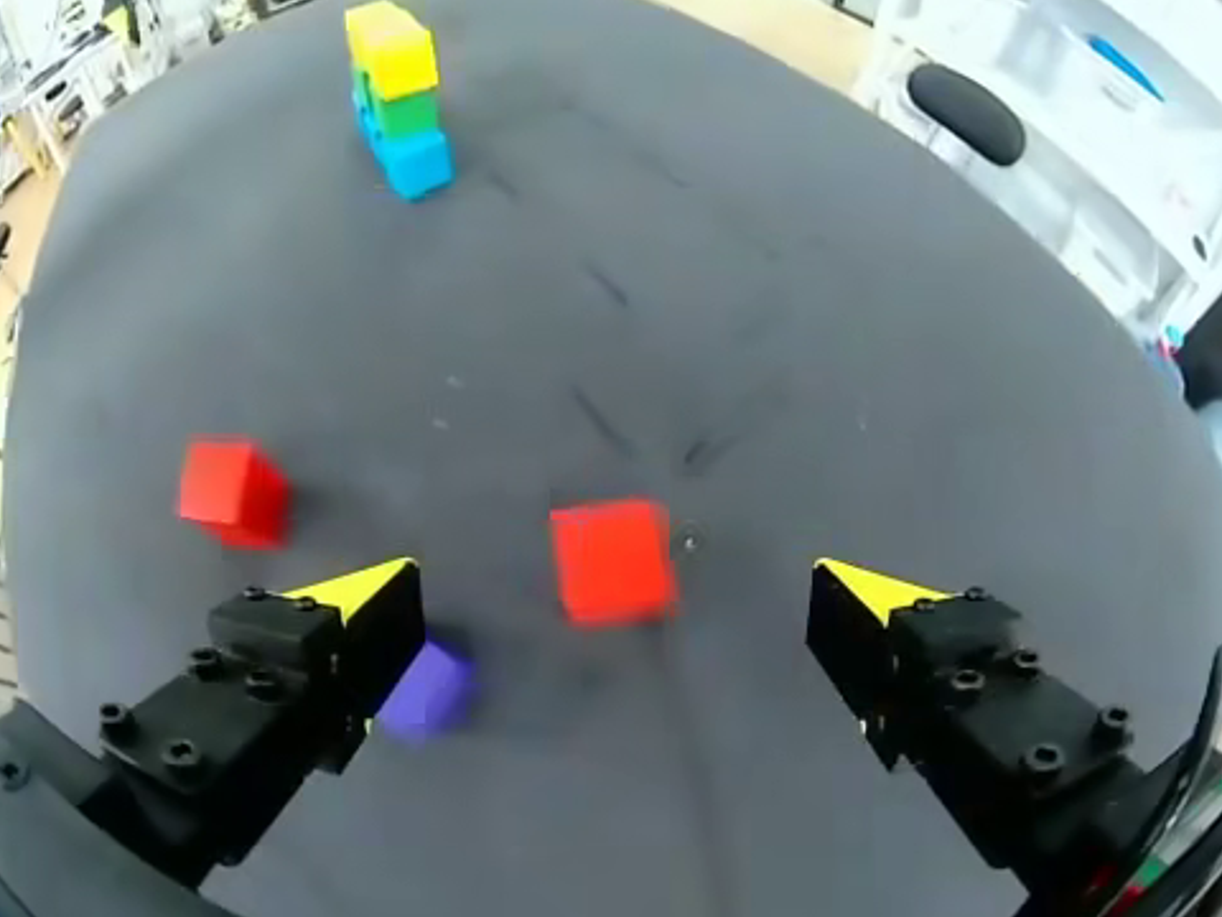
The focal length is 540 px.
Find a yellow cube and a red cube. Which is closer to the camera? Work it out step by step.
Yellow cube: pixel (390, 47), depth: about 20.4 cm
Red cube: pixel (614, 574), depth: about 14.4 cm
Comparison: 14.4 < 20.4
Closer to the camera: red cube
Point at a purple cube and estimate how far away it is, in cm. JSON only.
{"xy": [428, 696], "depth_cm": 12.0}
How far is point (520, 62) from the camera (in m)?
0.370
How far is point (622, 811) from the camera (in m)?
0.129
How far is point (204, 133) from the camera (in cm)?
32.2
